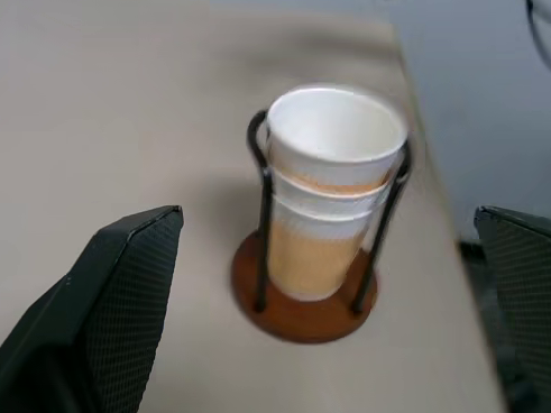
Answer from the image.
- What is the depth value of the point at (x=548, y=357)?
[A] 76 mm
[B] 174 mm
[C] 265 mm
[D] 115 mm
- [A] 76 mm
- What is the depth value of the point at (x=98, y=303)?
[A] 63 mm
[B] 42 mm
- [A] 63 mm
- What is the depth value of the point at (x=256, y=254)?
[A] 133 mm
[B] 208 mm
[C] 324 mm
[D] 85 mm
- [C] 324 mm
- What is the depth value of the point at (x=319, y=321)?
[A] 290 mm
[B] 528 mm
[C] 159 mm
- [A] 290 mm
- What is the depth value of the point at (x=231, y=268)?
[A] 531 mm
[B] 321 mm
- [B] 321 mm
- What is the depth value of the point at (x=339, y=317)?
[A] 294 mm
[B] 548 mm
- [A] 294 mm
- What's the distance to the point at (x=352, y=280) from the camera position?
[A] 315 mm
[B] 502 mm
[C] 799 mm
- [A] 315 mm
